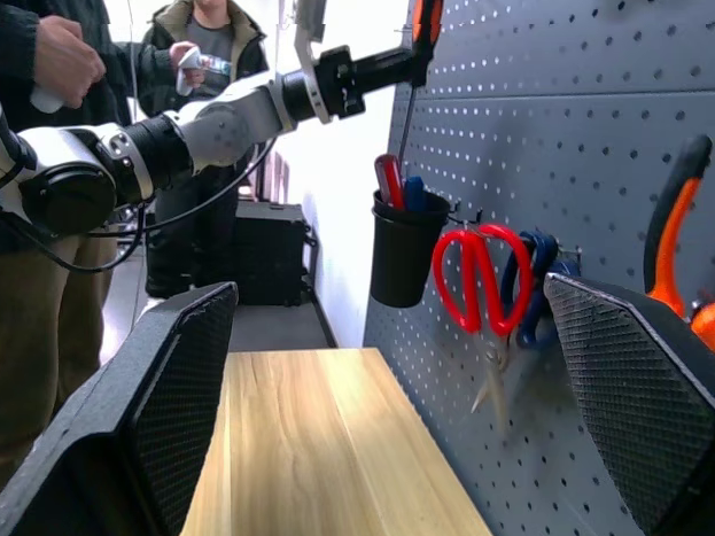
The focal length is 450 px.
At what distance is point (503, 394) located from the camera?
1.331ft

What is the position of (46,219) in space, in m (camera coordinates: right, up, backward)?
(-0.234, 0.036, -0.333)

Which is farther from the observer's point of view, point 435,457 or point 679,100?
point 435,457

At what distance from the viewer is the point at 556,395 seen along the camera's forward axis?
345mm

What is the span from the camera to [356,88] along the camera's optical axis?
412mm

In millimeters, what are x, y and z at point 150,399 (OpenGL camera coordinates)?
(-29, -18, -62)

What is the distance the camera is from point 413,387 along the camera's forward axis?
2.017 ft

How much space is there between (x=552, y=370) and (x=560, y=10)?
0.272 metres

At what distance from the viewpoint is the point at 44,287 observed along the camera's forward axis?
0.848 metres

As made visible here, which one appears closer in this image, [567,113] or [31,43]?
[567,113]

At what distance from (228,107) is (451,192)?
0.813 feet

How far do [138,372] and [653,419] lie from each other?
0.078 meters

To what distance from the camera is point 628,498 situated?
0.255 feet

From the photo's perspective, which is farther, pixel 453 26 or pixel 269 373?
pixel 269 373

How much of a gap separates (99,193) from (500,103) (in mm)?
349

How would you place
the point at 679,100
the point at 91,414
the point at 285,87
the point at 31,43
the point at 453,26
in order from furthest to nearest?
the point at 31,43 → the point at 453,26 → the point at 285,87 → the point at 679,100 → the point at 91,414

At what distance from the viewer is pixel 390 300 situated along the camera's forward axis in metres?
0.479

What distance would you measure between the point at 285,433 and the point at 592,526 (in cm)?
32.3

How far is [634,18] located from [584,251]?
0.485 ft

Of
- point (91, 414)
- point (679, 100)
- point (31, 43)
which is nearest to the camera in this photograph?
point (91, 414)

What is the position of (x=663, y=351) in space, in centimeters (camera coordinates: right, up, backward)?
(4.6, -1.3, -6.8)

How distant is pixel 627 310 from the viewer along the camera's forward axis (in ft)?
0.250

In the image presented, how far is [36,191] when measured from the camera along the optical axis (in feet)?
1.062
